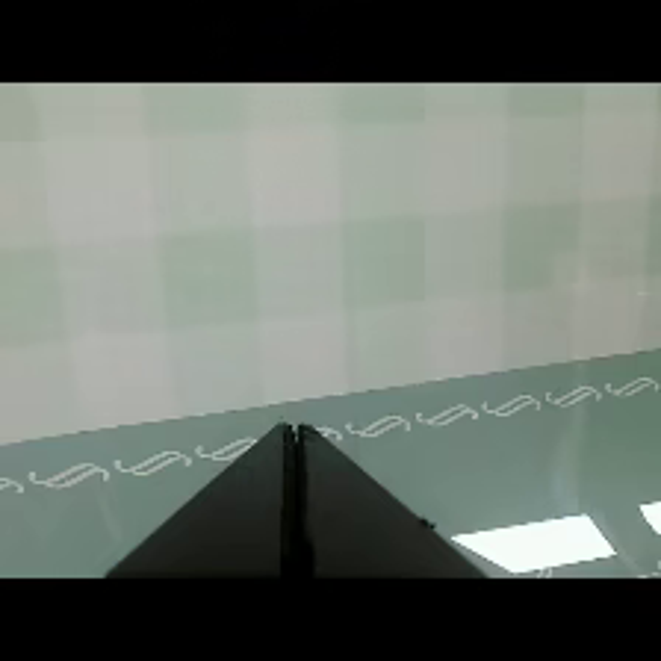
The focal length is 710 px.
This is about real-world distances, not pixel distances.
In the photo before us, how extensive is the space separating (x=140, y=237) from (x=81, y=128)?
0.047 m

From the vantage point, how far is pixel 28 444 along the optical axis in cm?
29.2

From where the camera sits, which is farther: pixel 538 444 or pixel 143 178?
pixel 538 444

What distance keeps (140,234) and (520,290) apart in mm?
177

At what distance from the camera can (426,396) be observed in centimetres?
33.5

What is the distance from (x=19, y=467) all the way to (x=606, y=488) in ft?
0.952

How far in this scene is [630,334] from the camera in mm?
358

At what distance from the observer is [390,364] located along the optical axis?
1.073 feet

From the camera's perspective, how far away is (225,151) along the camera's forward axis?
288mm

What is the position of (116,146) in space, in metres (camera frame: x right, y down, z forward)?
(-0.075, -0.077, 0.276)

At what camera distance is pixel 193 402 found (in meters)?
0.306

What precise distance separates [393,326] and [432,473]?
3.05 inches

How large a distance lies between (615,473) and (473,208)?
0.166 meters

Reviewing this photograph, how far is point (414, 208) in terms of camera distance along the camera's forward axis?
314 millimetres

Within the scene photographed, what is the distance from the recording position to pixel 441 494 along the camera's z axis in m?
0.349

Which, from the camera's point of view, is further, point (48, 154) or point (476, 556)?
point (476, 556)

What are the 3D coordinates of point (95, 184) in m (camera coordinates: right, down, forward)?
(-0.083, -0.062, 0.277)

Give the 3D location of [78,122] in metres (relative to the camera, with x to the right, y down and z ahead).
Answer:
(-0.088, -0.084, 0.271)

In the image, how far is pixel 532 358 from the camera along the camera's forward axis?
346mm

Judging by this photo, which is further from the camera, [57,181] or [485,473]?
[485,473]

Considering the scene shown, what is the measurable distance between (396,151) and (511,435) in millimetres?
151
